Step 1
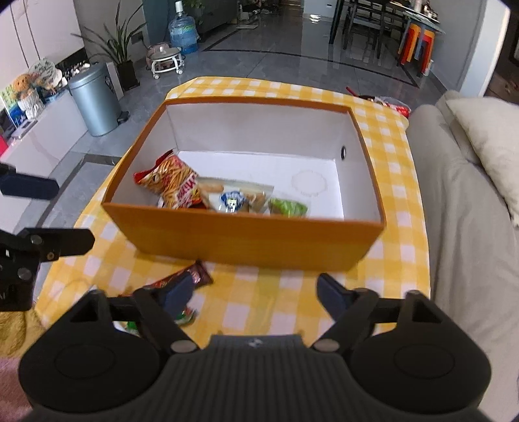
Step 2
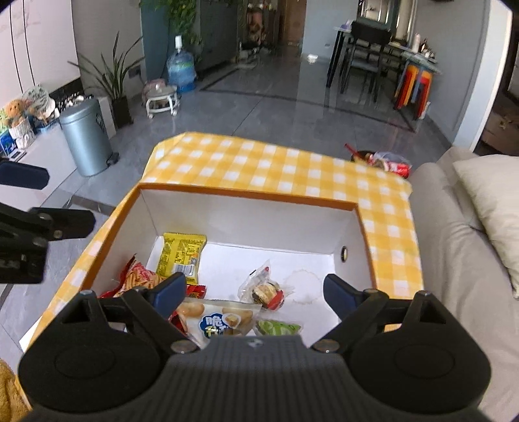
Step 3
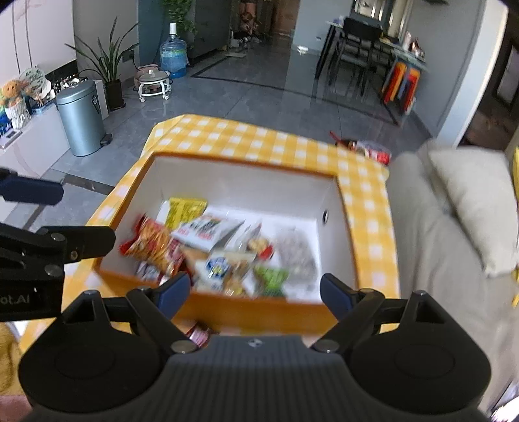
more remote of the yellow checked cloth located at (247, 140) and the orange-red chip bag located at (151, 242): the yellow checked cloth
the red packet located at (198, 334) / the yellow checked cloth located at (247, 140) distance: 474 mm
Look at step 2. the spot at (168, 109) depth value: 1684 mm
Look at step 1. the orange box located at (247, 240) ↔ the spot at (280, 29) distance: 3378 mm
